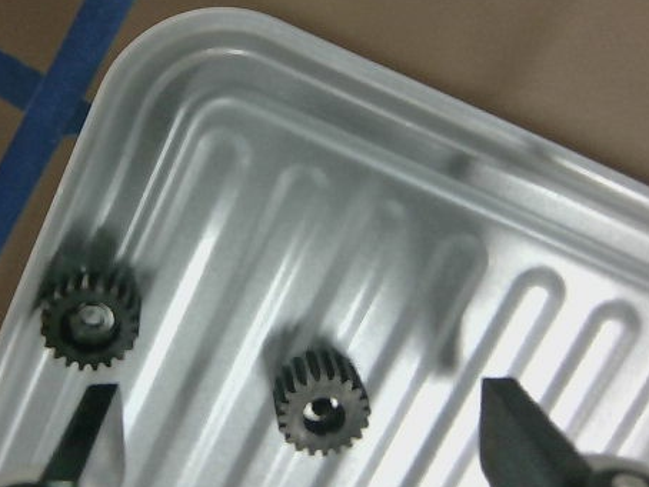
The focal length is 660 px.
Input: Would you mind estimating how wide the gear seen at (320, 394) is?
Output: Just about 20 mm.
Input: What's the camera depth reading for the gear seen at (320, 394)?
Output: Somewhere near 148 mm.
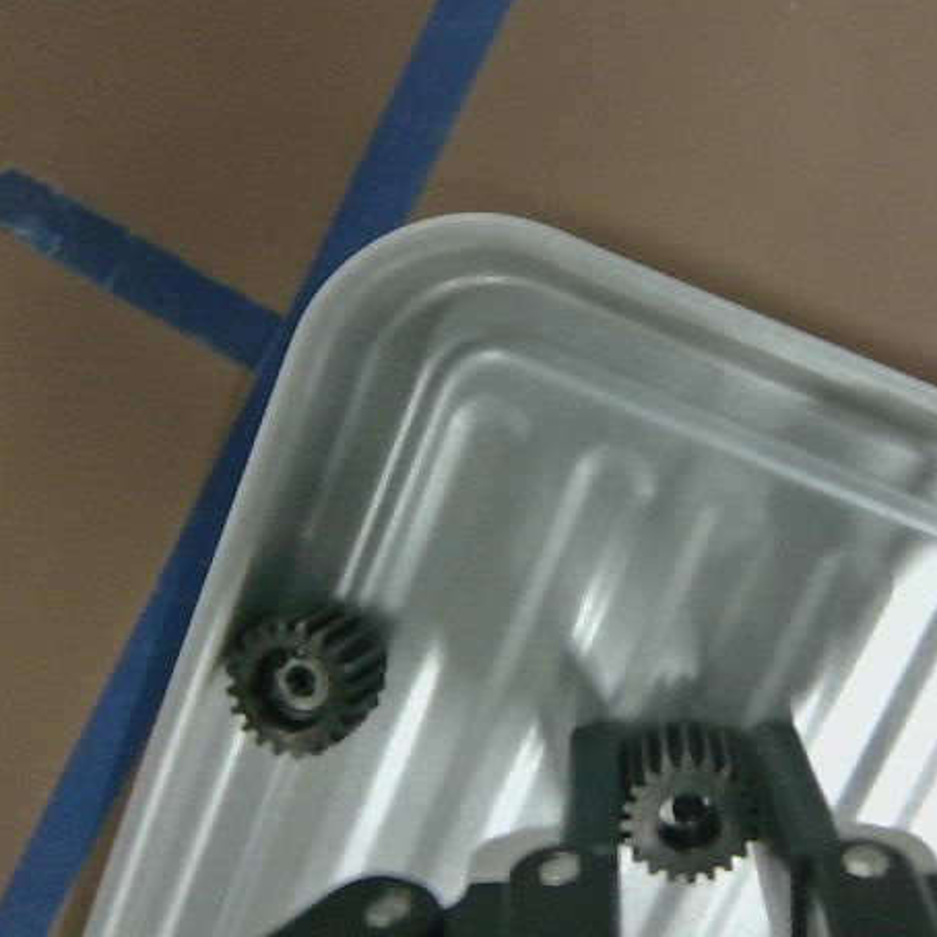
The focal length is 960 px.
Input: What's the camera depth reading for the gear seen at (308, 669)?
Output: Somewhere near 145 mm.
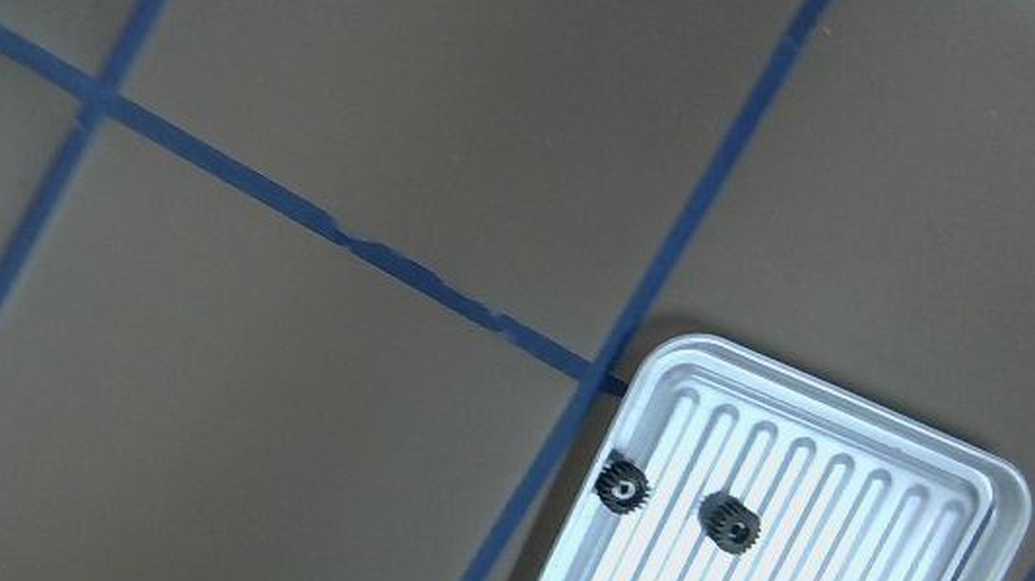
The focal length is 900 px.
Input: What's the camera depth reading for the gear seen at (622, 486)?
Output: Somewhere near 399 mm.
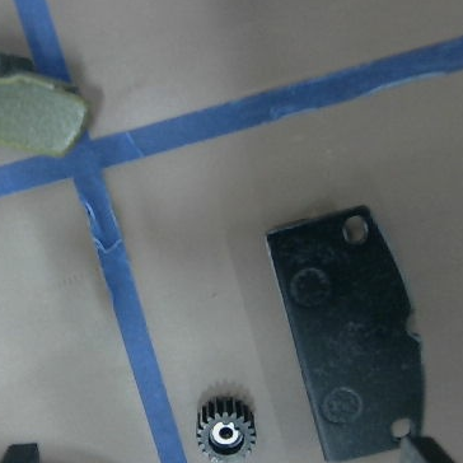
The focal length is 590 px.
Input: What's the camera depth reading for the gear seen at (227, 433)?
Output: Somewhere near 217 mm.
